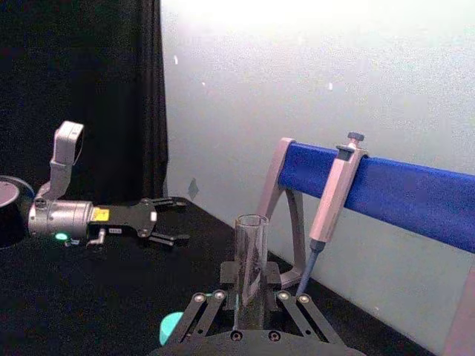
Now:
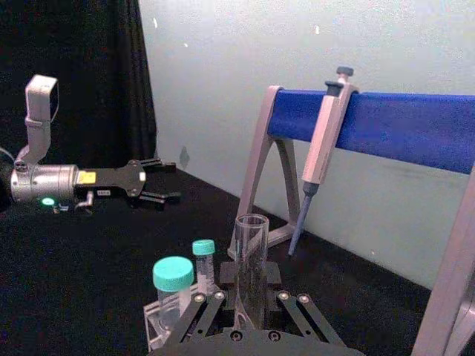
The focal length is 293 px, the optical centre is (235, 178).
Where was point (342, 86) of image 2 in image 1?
[353, 151]
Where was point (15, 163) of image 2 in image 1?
[35, 199]
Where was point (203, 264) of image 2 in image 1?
hidden
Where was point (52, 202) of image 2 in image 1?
[65, 237]
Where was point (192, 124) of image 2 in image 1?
[203, 160]
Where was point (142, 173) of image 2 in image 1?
[153, 213]
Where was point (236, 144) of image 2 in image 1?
[245, 184]
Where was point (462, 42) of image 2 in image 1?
[468, 116]
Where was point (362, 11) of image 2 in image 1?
[373, 75]
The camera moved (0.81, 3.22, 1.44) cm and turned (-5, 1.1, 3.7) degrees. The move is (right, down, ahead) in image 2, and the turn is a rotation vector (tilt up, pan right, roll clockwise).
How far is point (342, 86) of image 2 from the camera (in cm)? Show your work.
In image 1: (353, 151)
Lens distortion: small
Without the rotation = (353, 151) rotated by (5, -1.1, -3.7) degrees = (345, 118)
Shift in y = 118 - 86 = 32 px
Pixels from centre = 118 - 178 = -60 px
Depth = (focal length * move down - pixels from centre * move ahead) / shift = (293 * 3.22 - (-60) * 1.44) / 32 = (943.46 - (-86.4)) / 32 = 1029.86 / 32 = 32.2 cm
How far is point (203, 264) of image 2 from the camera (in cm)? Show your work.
In image 1: hidden, so can't triangulate
Estimated depth ~ 28.7 cm
